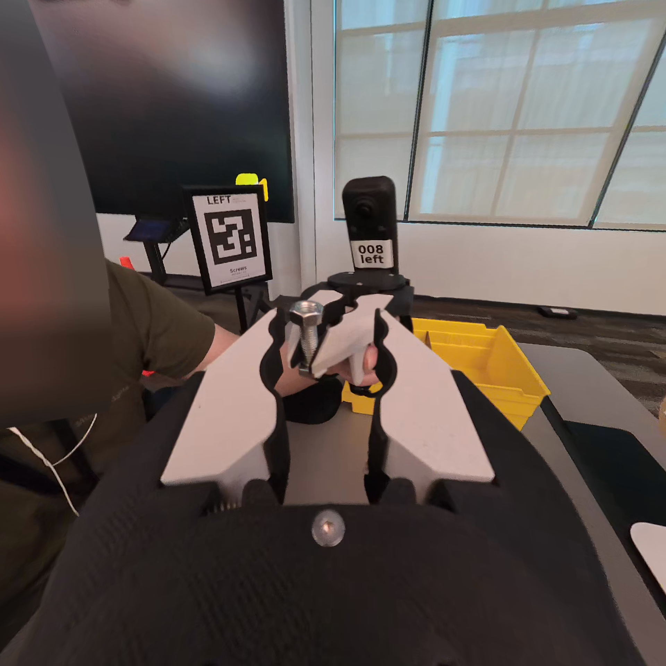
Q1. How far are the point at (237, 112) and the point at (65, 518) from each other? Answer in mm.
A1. The distance is about 1517 mm.

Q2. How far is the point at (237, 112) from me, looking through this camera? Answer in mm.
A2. It's about 1247 mm away.

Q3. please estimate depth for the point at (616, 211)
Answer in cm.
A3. Roughly 231.4 cm.

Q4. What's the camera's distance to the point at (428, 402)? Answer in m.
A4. I'd say 0.080 m.

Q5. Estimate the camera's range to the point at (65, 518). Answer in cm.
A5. Roughly 32.6 cm.

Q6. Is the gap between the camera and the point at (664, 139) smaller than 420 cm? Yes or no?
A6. Yes

